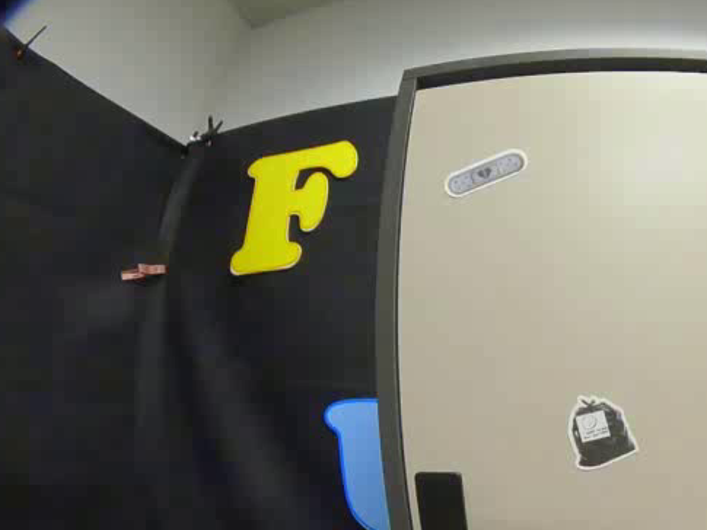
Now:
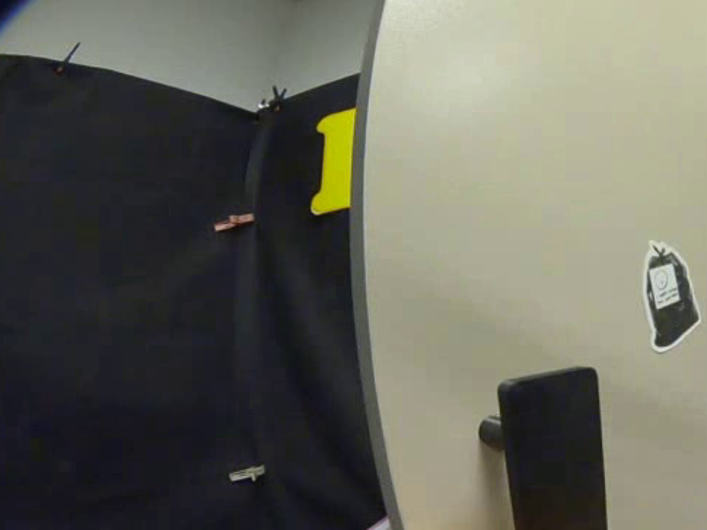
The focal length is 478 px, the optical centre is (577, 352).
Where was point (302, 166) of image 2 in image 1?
[226, 215]
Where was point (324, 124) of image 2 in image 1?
[255, 168]
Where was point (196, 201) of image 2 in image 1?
[109, 240]
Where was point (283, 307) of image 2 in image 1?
[190, 378]
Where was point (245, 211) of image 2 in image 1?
[157, 261]
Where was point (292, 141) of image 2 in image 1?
[218, 185]
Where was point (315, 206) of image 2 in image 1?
[236, 264]
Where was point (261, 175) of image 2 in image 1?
[180, 220]
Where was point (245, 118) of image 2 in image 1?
[173, 150]
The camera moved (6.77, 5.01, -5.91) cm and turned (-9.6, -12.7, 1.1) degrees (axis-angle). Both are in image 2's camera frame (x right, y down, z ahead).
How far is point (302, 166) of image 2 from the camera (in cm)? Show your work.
In image 1: (226, 215)
Lens distortion: too large to triangulate
Depth by eye: about 85.1 cm
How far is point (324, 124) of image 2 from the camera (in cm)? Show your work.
In image 1: (255, 168)
Lens distortion: too large to triangulate
Depth by eye: about 83.8 cm
